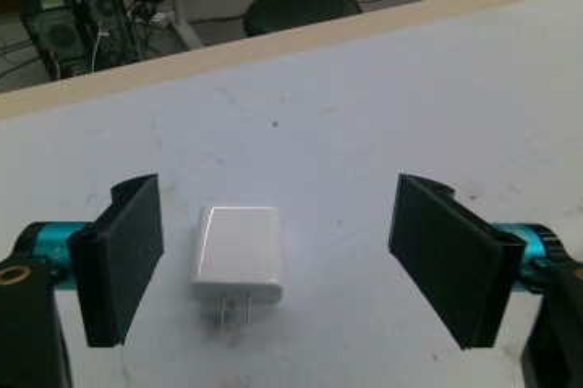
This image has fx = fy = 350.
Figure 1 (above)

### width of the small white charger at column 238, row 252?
about 5 cm

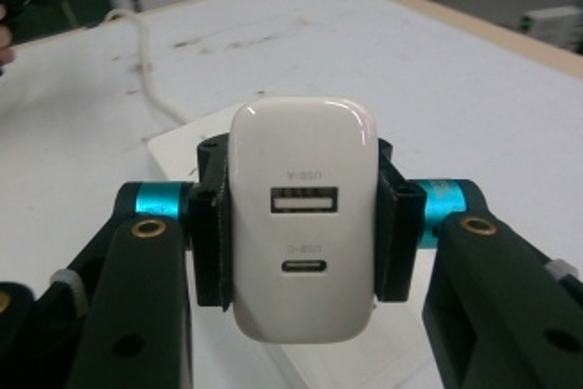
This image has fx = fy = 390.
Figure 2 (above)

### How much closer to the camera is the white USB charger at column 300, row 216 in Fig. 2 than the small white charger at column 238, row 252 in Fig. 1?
9 cm

